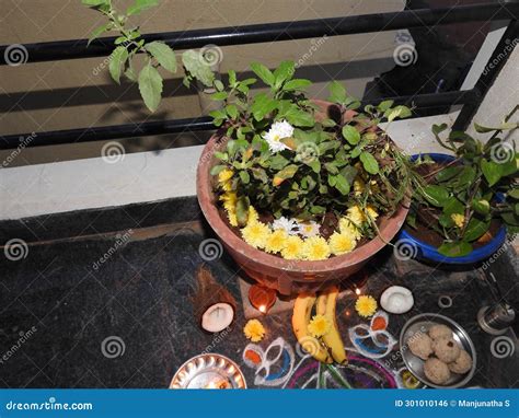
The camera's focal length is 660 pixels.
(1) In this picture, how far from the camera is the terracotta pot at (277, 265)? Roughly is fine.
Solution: 42in
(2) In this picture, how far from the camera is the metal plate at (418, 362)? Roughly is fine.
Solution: 49in
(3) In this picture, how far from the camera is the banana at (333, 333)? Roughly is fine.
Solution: 50in
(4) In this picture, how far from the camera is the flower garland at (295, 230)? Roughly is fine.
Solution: 46in
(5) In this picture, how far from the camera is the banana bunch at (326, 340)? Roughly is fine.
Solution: 50in
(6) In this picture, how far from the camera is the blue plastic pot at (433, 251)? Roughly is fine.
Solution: 47in
